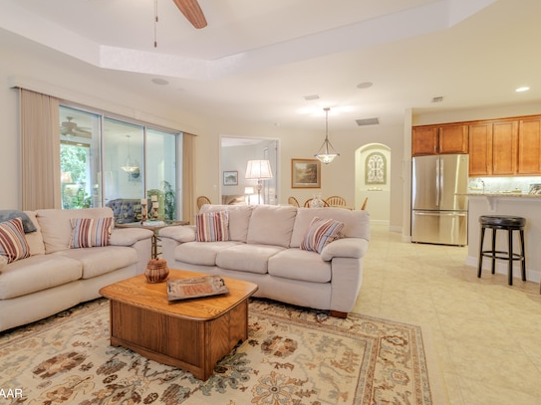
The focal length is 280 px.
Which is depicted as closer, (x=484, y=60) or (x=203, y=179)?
(x=484, y=60)

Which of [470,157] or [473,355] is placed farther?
[470,157]

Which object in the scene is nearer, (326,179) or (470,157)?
(470,157)

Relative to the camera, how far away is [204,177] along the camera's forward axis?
629 centimetres

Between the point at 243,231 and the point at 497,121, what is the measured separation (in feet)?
17.3

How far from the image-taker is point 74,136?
383 cm

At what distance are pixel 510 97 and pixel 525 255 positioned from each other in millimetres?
3066

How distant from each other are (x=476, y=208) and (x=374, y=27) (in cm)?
279

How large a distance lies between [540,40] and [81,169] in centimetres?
578

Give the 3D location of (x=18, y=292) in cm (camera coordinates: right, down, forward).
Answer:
(-186, 66, 201)

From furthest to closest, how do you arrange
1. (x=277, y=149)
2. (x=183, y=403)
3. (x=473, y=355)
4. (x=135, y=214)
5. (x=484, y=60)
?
(x=277, y=149) → (x=135, y=214) → (x=484, y=60) → (x=473, y=355) → (x=183, y=403)

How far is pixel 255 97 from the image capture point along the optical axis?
482cm

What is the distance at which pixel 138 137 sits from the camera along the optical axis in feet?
16.2

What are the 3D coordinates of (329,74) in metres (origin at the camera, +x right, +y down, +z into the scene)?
(0.79, -1.75, 3.85)

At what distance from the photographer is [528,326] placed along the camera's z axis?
2286 mm

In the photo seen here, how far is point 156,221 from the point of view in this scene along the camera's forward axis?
12.5 ft

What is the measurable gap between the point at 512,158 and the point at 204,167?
6.01 meters

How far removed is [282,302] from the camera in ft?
8.64

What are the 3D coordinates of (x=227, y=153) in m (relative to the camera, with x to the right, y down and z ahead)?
(-1.50, -1.69, 9.68)

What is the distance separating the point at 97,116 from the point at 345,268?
4.12 m

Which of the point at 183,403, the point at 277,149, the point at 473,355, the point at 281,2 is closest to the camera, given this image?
the point at 183,403

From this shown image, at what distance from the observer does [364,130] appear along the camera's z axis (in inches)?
292

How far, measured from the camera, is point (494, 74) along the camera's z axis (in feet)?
13.0
